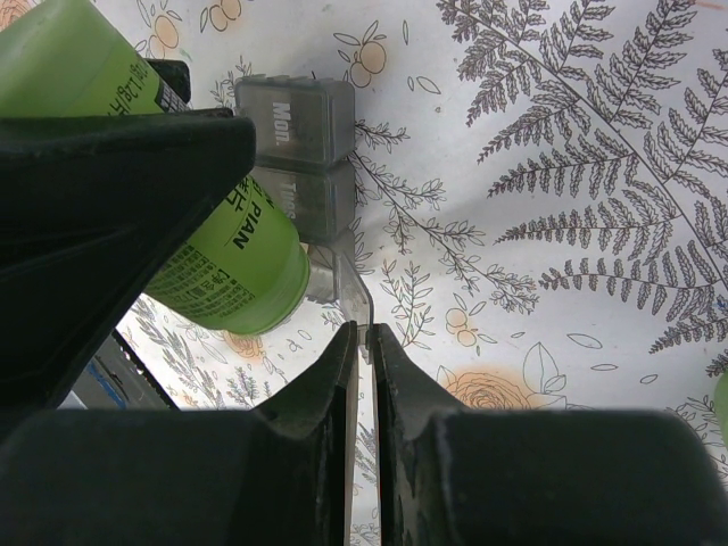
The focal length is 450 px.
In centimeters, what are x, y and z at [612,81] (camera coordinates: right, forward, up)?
(7.0, 12.7, 5.7)

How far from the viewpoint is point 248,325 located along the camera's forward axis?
15.3 centimetres

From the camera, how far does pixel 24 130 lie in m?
0.080

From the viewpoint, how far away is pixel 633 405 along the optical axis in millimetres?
172

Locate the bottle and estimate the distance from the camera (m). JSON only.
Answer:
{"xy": [216, 262], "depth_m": 0.127}

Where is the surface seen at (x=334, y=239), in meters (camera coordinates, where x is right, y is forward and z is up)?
(-0.013, 0.173, 0.015)

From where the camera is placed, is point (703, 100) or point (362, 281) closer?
point (703, 100)

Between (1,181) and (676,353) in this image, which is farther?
(676,353)

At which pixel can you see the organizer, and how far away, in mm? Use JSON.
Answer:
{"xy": [298, 120], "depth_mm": 152}

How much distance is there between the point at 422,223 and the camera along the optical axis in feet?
0.573

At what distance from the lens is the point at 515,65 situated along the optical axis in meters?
0.136

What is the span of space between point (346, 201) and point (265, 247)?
4.7 centimetres

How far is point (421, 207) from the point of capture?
172 millimetres

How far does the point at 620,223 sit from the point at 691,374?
0.206 ft

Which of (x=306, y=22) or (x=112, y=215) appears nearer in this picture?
(x=112, y=215)

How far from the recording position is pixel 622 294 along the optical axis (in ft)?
0.505

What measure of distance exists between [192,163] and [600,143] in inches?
4.62

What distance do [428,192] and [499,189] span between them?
2.6 cm

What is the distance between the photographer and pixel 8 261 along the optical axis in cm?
8.6
